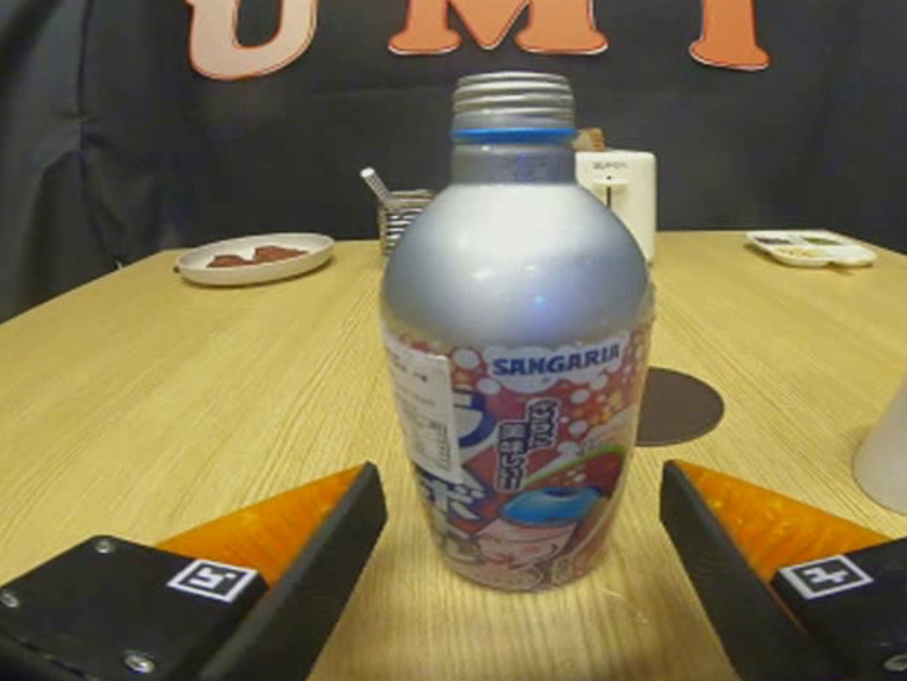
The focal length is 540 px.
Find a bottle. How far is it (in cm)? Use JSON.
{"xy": [519, 287], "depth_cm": 10.3}
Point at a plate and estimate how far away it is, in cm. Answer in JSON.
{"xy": [316, 257], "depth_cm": 56.1}
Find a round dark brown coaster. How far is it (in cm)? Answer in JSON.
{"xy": [680, 405], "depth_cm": 24.3}
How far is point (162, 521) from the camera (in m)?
0.166
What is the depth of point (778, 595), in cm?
7.0
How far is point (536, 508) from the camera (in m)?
0.121
